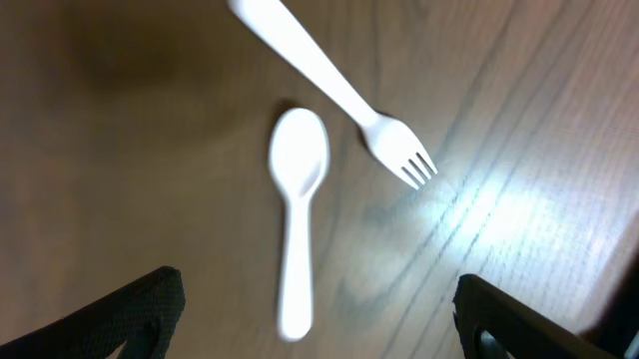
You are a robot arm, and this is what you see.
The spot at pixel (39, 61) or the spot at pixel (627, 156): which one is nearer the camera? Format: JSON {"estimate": "spot at pixel (39, 61)"}
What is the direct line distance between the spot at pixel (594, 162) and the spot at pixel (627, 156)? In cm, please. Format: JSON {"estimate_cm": 2}
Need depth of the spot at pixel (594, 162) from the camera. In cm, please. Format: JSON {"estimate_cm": 21}
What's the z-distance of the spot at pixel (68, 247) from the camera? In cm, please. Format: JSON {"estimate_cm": 21}
